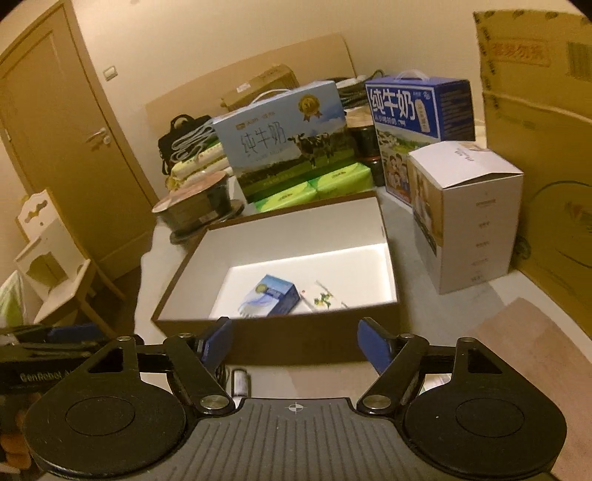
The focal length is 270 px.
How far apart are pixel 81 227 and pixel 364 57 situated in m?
2.24

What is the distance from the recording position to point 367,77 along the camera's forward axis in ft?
4.09

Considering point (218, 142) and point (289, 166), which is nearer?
point (289, 166)

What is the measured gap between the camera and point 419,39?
0.85 metres

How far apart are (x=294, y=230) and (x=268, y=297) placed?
14.5 centimetres

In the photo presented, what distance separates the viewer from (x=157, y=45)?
3.741 feet

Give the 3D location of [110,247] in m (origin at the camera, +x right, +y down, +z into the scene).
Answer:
(-1.361, -0.069, 1.734)

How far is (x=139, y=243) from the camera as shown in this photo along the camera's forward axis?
180.1cm

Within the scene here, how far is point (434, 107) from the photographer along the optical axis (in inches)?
13.74

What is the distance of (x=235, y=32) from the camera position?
1232 mm

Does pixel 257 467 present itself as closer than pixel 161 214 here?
Yes

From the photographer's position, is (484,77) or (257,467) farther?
(484,77)

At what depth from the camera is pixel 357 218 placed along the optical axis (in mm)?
483

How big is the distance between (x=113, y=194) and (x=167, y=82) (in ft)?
2.68

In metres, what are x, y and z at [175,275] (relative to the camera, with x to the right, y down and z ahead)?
(-0.204, 0.032, 0.446)

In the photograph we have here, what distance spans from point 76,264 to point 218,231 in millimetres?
1253

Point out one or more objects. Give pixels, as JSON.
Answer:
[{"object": "door", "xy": [63, 148]}]

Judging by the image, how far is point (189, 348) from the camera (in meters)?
0.08
